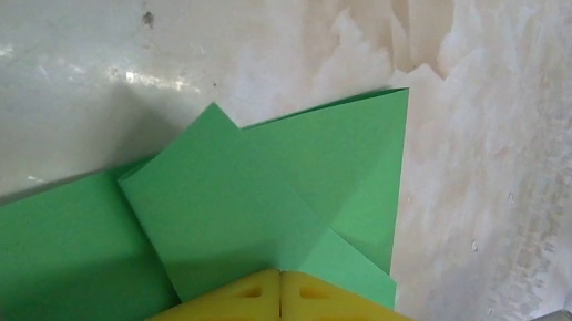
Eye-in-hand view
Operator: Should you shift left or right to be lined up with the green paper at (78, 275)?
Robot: For alignment with the green paper at (78, 275), the direction of travel is left.
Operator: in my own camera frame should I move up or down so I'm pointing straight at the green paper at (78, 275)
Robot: To point straight at the green paper at (78, 275), the robot's hand shifts in its camera picture up.
